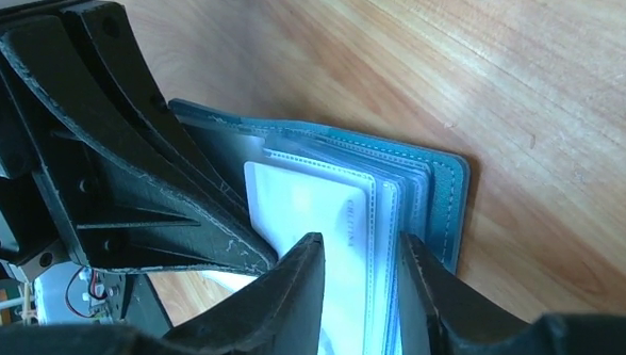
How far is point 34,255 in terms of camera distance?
188 millimetres

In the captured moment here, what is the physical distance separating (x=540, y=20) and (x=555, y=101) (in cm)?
2.1

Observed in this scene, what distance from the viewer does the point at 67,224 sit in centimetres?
18.7

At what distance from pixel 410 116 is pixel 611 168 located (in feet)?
0.213

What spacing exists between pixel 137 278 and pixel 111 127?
271 millimetres

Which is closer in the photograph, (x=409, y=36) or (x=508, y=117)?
(x=508, y=117)

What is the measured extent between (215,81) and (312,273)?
6.61 inches

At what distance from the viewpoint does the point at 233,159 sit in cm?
19.1

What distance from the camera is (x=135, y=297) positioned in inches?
16.53

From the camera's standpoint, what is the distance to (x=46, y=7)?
6.72 inches

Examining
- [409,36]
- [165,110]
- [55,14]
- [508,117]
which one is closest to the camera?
[508,117]

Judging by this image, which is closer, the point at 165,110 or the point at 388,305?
the point at 388,305

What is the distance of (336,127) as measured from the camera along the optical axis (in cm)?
18.3

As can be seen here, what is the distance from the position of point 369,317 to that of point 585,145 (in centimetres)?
8.8

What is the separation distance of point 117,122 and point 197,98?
0.352 ft

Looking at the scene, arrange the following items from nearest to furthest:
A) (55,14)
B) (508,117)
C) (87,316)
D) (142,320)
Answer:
(508,117), (55,14), (142,320), (87,316)

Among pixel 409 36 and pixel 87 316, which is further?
pixel 87 316

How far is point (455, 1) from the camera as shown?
0.438ft

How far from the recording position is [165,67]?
310 millimetres

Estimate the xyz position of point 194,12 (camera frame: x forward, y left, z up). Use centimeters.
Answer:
(26.8, 6.6, 9.3)

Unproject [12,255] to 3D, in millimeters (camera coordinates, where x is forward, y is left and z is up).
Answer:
(186, 115, -30)

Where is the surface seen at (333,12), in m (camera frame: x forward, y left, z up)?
(0.176, -0.008, 0.063)

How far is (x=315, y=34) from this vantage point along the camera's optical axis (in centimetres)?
18.6
